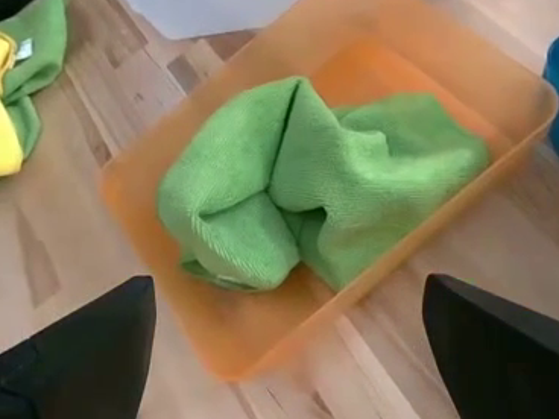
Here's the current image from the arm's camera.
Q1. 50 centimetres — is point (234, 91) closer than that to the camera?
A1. yes

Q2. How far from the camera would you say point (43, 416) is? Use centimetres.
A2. 5.8 centimetres

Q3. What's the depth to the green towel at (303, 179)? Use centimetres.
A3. 32.0 centimetres

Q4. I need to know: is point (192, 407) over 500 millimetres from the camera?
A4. no

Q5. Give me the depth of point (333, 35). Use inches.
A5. 15.8 inches

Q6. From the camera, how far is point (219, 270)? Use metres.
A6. 0.321 metres

